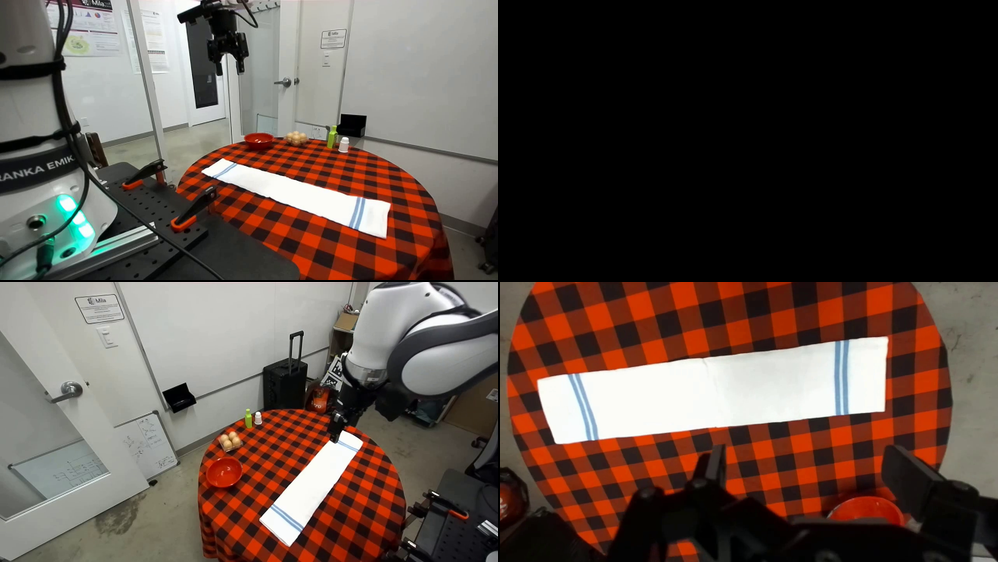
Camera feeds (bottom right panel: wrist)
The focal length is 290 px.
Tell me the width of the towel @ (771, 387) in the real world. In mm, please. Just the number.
142

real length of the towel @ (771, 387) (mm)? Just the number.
678

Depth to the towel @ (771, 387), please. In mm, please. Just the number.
543

